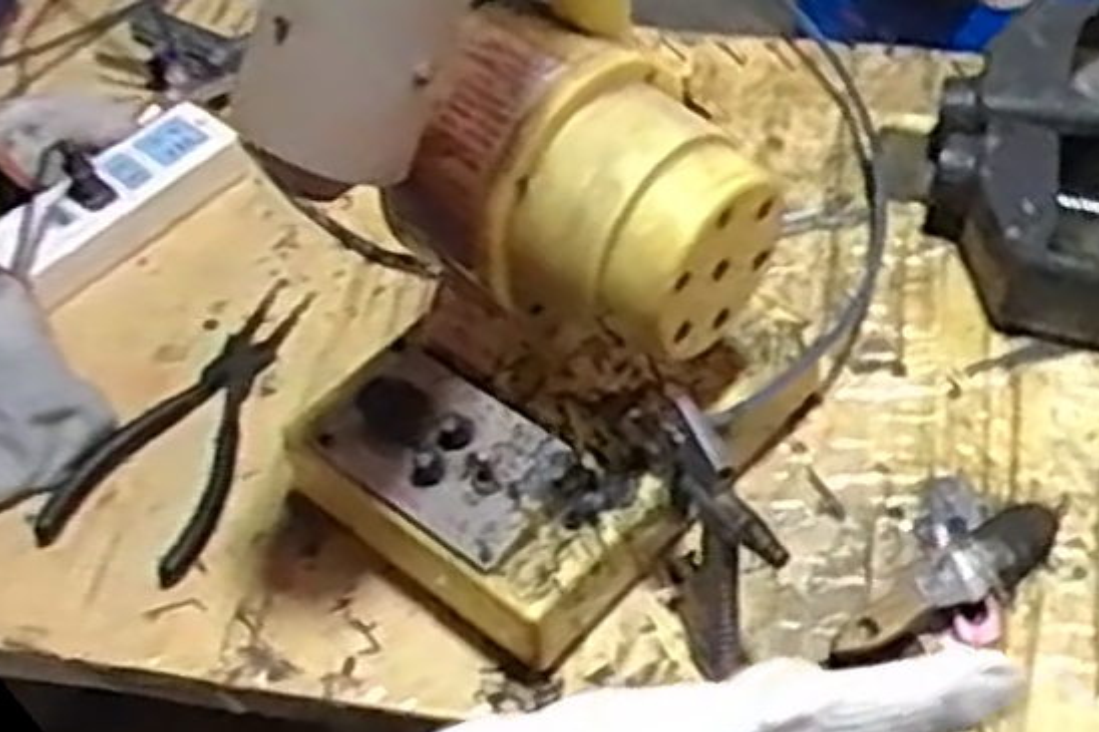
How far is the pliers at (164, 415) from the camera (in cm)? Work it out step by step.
Opposite edges: (284, 284), (33, 537)
Real size across the view ≈ 18.4 cm
Size in pixels = sqrt((284 - 33)^2 + (537 - 284)^2) = 356 px
Focal length ≈ 1470 px
Distance = focal length * real size / size in pixels = 1470 * 18.4 / 356 = 76.0 cm
